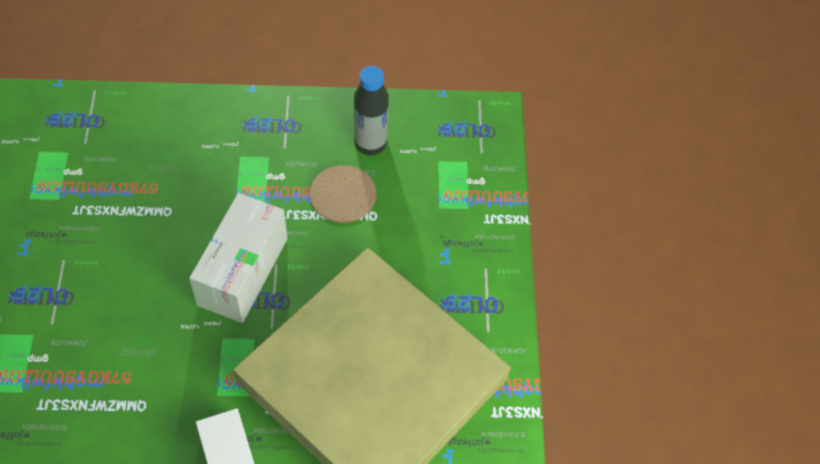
Pixel [285, 2] is at a depth of 9.0 ft.
The distance of the coaster near [342, 193] from the bottle near [370, 112] is about 0.4 ft.
The Euclidean distance from pixel [485, 242] to the box near [239, 257] measures 1.1 ft.
Pixel [355, 81] lies at roughly 8.6 ft from the camera.
The 3D distance between pixel [465, 336] and pixel [285, 2] comes to 5.3 ft.
The scene depth at the box near [239, 257] is 4.4 ft.
Of pixel [545, 360] and the bottle near [370, 112], the one with the larger depth is pixel [545, 360].
